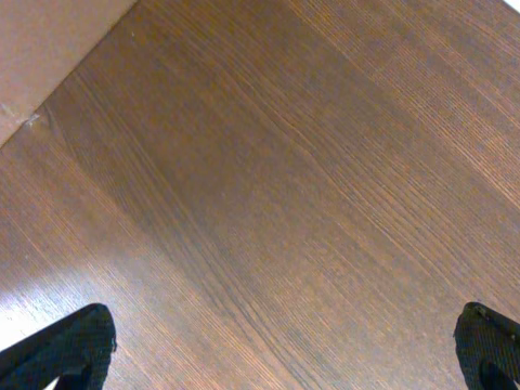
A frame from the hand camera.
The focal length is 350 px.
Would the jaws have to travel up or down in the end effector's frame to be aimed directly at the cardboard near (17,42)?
up

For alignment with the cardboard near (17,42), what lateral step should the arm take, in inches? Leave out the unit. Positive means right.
-10.2

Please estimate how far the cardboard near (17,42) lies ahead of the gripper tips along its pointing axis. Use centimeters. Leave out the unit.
29.1

